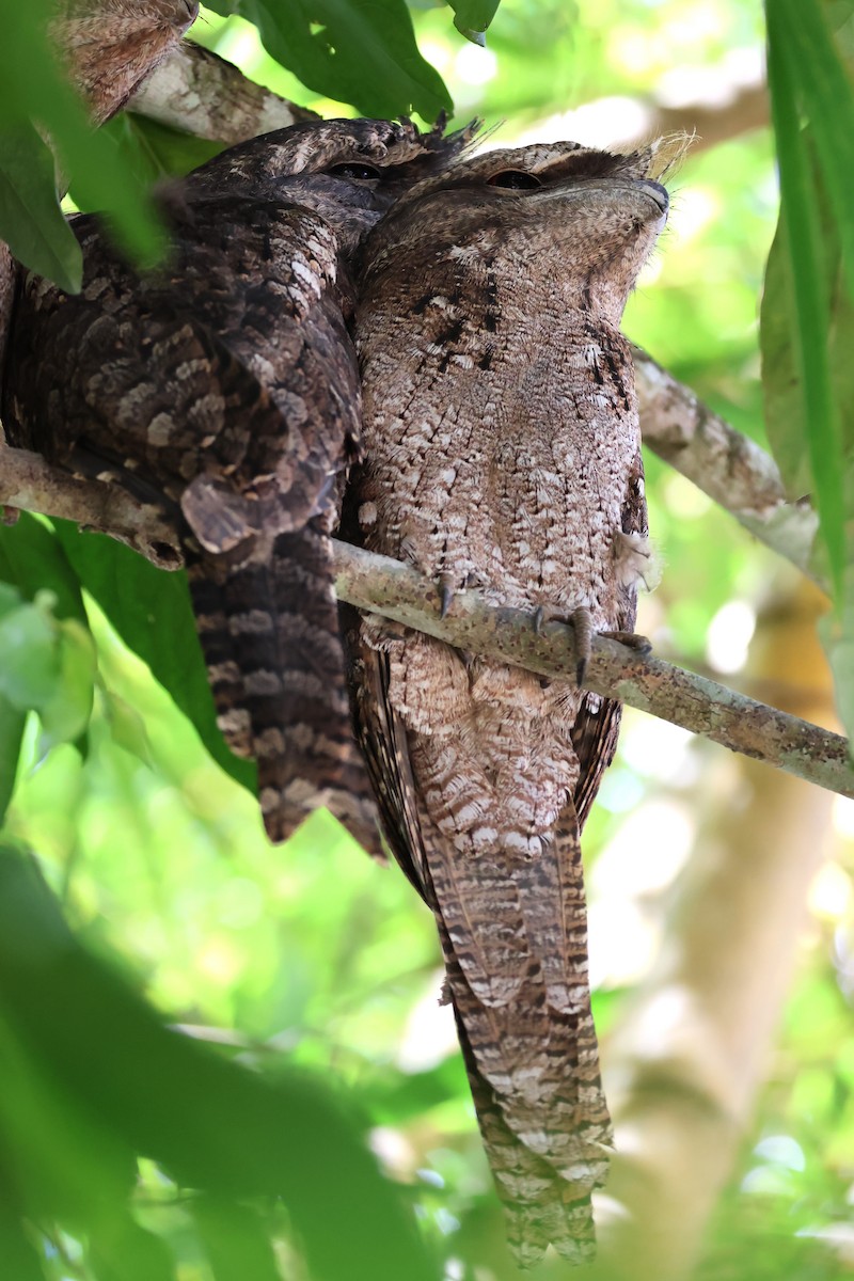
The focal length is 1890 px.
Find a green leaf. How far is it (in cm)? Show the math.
Position in the image: (154, 630)
Edges: (62, 520), (254, 792)
Apparent span = sqrt((254 - 62)^2 + (792 - 520)^2) = 333 px
Real span: about 15.0 cm
Depth = focal length * real span / apparent span = 1890 * 15.0 / 333 = 85.1 cm
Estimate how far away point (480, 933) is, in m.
0.85
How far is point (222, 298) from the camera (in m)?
0.73
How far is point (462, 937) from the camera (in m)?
0.85
